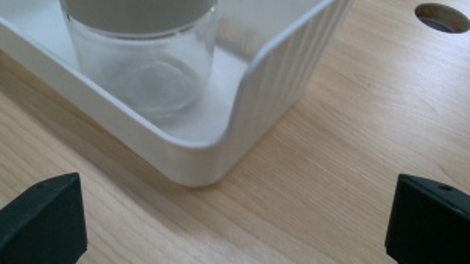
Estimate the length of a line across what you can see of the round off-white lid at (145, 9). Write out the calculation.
Real size ≈ 6.6 cm
Edges: (64, 9), (208, 9)
Size in the image = 208 - 64 = 144 px
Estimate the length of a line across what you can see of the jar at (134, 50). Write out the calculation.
Real size ≈ 7.1 cm
Edges: (77, 50), (212, 50)
Size in the image = 212 - 77 = 135 px
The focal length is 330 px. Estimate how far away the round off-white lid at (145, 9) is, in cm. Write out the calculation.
Distance from the camera = focal length * real size / size in the image = 330 * 6.6 / 144 = 15.1 cm
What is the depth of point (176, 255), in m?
0.166
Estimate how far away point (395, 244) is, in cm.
9.0
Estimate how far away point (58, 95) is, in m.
0.225
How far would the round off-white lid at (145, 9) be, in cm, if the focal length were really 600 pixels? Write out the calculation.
Distance from the camera = focal length * real size / size in the image = 600 * 6.6 / 144 = 27.5 cm
